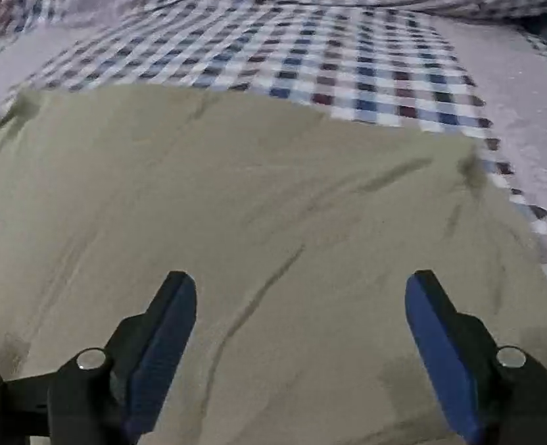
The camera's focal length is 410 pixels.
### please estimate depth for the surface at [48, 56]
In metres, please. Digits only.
0.642

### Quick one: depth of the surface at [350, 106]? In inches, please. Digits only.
17.8

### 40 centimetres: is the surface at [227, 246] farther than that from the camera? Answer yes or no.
no

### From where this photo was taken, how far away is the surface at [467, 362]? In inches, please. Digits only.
2.9

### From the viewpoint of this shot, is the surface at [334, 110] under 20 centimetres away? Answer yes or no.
no

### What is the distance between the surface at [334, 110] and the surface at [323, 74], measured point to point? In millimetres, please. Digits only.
99

